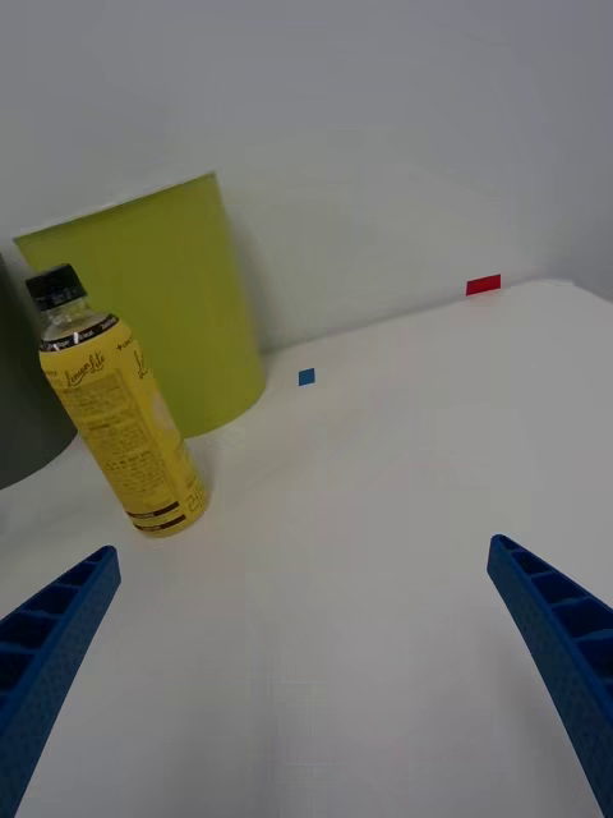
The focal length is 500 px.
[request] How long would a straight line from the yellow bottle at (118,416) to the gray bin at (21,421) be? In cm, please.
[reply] 25.4
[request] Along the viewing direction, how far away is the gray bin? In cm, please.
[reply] 52.0
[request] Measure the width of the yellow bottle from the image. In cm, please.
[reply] 6.0
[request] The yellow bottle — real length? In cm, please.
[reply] 20.3
